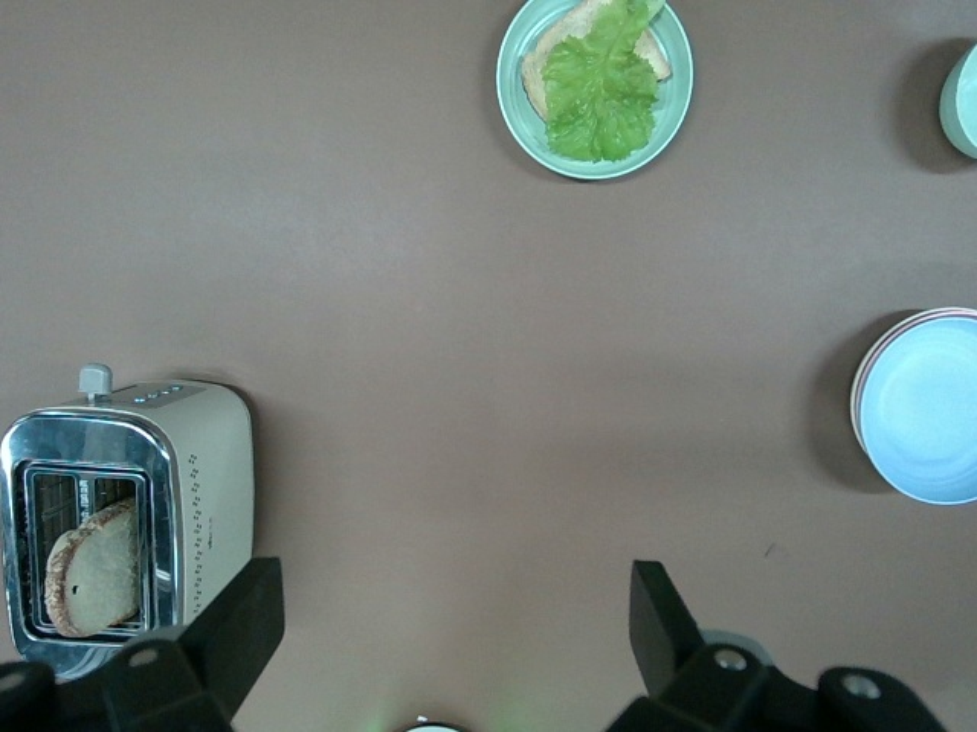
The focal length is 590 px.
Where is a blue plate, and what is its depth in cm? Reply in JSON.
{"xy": [924, 409], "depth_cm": 64.7}
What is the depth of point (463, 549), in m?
0.684
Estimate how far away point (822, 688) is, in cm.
9.9
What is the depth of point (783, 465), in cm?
67.3
